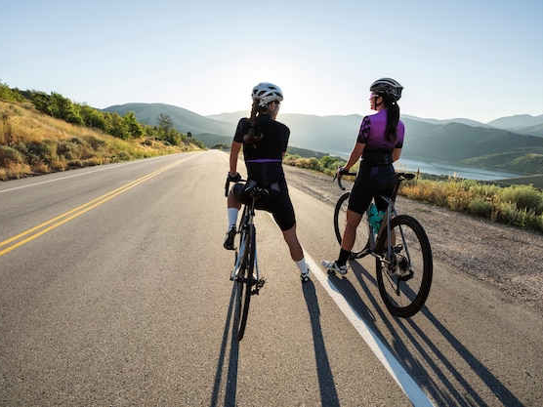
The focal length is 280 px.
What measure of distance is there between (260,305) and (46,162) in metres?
19.2

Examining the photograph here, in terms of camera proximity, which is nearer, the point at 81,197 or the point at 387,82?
the point at 387,82

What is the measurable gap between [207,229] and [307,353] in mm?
3711

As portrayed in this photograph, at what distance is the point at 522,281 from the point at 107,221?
733cm

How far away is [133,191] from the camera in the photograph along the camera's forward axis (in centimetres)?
953

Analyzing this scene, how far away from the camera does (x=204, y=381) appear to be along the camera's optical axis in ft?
6.72

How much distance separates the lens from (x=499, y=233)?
597 centimetres

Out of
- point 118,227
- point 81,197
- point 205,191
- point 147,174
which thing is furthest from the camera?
point 147,174

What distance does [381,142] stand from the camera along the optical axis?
3.14 m

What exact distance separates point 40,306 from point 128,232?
2462mm

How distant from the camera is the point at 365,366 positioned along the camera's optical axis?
87.6 inches

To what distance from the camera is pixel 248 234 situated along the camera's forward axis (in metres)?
2.70

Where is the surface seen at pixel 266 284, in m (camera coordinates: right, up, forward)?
(-0.07, -1.03, 3.53)

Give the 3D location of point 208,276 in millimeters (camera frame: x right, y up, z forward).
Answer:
(-840, -975, 3681)

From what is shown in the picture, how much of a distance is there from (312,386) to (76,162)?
21545 millimetres

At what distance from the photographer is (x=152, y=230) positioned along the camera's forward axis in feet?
17.9

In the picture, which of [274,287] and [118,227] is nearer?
[274,287]

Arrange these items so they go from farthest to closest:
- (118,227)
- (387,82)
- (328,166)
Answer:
1. (328,166)
2. (118,227)
3. (387,82)

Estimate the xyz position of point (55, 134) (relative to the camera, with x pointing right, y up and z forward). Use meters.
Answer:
(-18.81, 6.02, 23.95)

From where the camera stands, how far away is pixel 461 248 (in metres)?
5.02

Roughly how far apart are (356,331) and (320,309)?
45cm

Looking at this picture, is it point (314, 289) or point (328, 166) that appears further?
point (328, 166)

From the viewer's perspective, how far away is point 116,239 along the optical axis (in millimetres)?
4940
